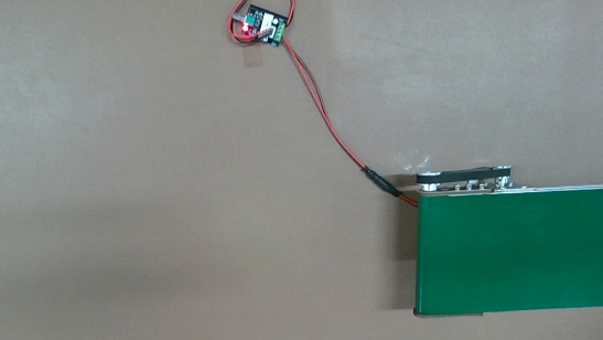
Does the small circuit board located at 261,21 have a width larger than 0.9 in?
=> yes
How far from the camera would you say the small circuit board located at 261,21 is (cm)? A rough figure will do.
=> 51
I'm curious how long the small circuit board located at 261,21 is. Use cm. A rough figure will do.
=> 5
